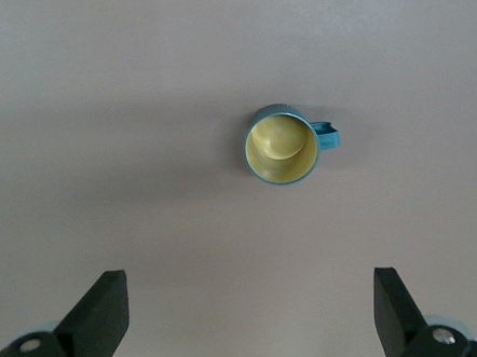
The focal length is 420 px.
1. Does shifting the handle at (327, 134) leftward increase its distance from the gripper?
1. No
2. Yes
1
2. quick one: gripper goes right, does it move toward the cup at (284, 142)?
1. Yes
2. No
1
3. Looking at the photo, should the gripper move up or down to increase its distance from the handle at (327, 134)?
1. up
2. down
2
